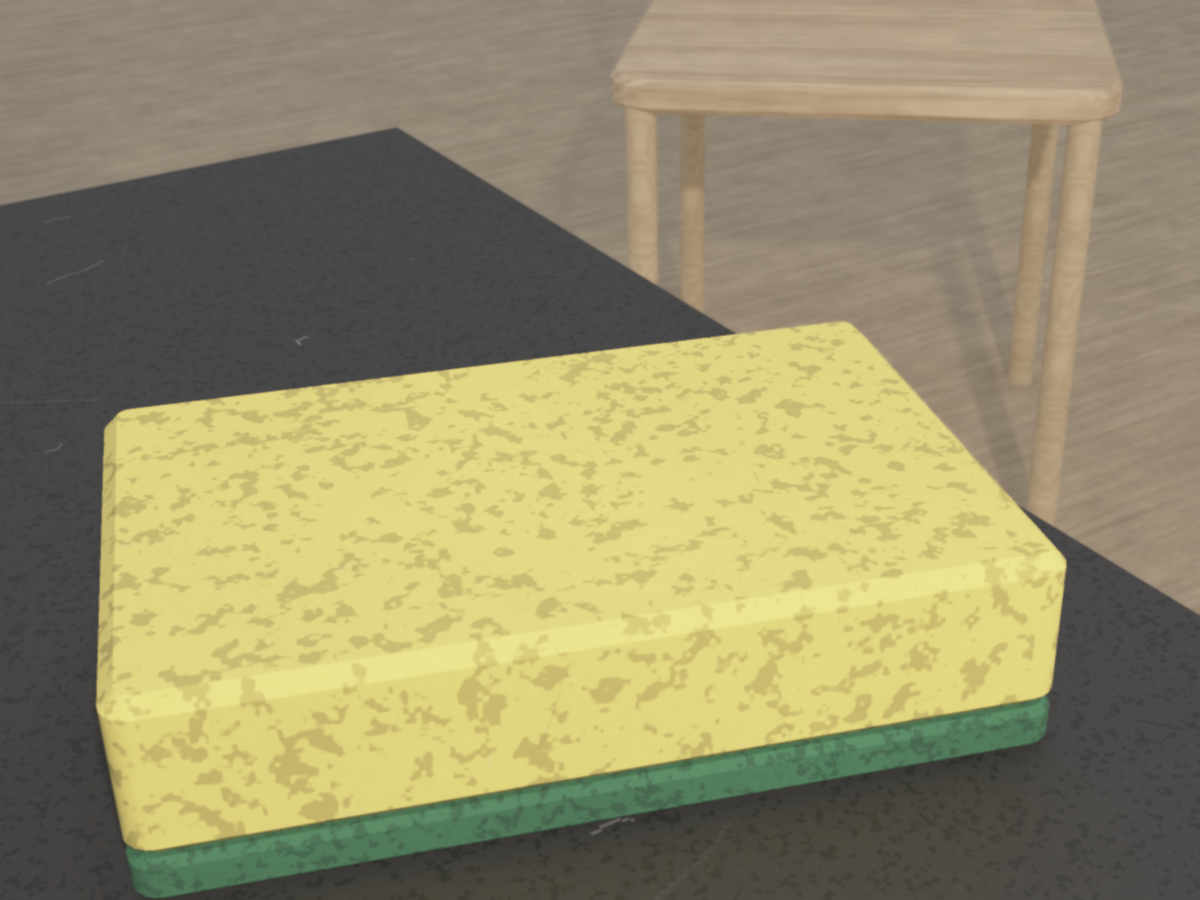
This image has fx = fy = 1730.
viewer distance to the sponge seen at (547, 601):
20 cm
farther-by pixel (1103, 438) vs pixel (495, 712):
167 cm
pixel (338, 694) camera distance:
19 cm
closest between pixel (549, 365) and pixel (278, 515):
Pixel (278, 515)
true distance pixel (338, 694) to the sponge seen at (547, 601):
3 cm
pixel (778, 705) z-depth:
20 cm
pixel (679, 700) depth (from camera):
20 cm
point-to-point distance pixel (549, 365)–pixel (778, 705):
7 cm
